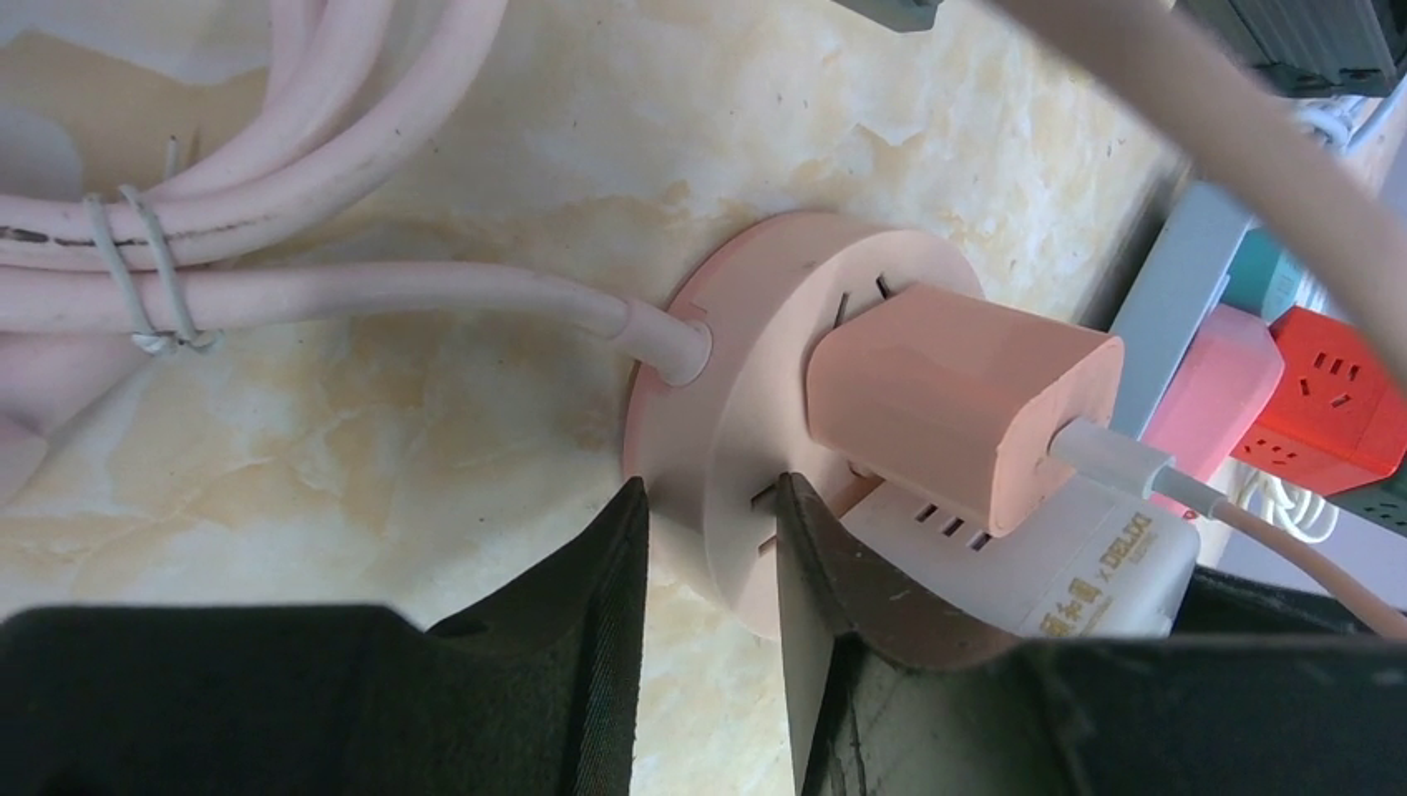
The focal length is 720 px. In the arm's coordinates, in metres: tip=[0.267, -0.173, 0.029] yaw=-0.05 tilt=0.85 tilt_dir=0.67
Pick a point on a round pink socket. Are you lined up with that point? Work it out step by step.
Round pink socket: at (749, 349)
Where the gripper would land if it went straight down: (715, 491)
Offset right in the picture ≈ 0.002 m
Offset up in the picture ≈ 0.031 m
Picture right, in the arm's axes = (cos(yaw), sin(yaw)) = (cos(-0.05), sin(-0.05)) = (0.999, -0.050)
Picture up, in the arm's axes = (-sin(yaw), cos(yaw)) = (0.050, 0.999)
Move = offset right · picture right + offset up · picture up = 0.002 · (0.999, -0.050) + 0.031 · (0.050, 0.999) = (0.004, 0.031) m
Target = tip + move = (0.267, -0.173) + (0.004, 0.031) = (0.271, -0.142) m
Length of the move = √(0.004² + 0.031²) = 0.031 m
Lined up (within 0.02 m)? 0.031 ≥ 0.02, so no
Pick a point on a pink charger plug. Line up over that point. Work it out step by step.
Pink charger plug: at (954, 398)
Where the gripper would land if it went straight down: (715, 491)
Offset right in the picture ≈ 0.018 m
Offset up in the picture ≈ 0.028 m
Picture right, in the arm's axes = (cos(yaw), sin(yaw)) = (cos(-0.05), sin(-0.05)) = (0.999, -0.050)
Picture up, in the arm's axes = (-sin(yaw), cos(yaw)) = (0.050, 0.999)
Move = offset right · picture right + offset up · picture up = 0.018 · (0.999, -0.050) + 0.028 · (0.050, 0.999) = (0.019, 0.027) m
Target = tip + move = (0.267, -0.173) + (0.019, 0.027) = (0.286, -0.146) m
Length of the move = √(0.019² + 0.027²) = 0.033 m
Lined up already (within 0.02 m)? 0.033 ≥ 0.02, so no
